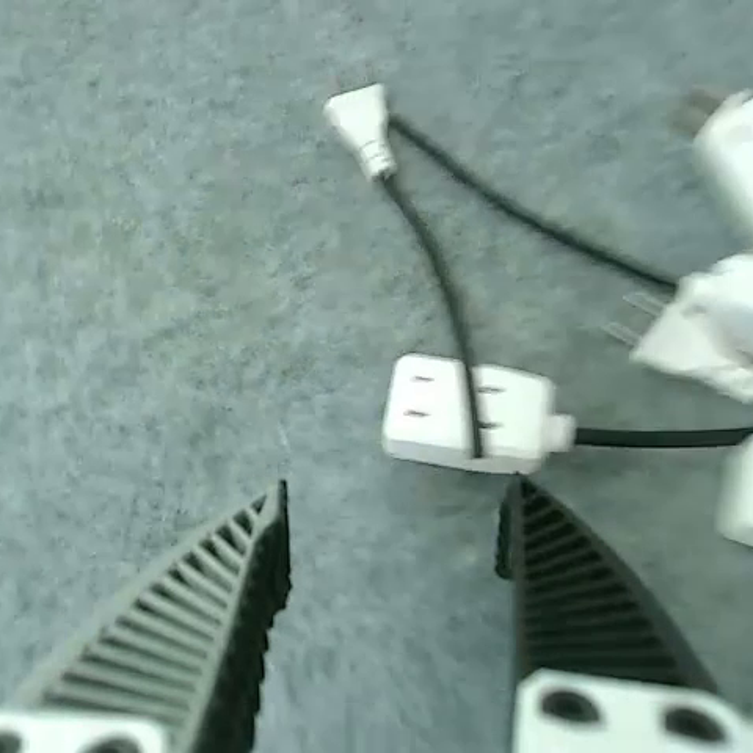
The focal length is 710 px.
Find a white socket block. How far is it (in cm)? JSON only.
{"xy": [425, 424], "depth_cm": 22.0}
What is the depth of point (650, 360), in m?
0.24
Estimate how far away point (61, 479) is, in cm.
23.7
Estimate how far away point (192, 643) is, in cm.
8.7
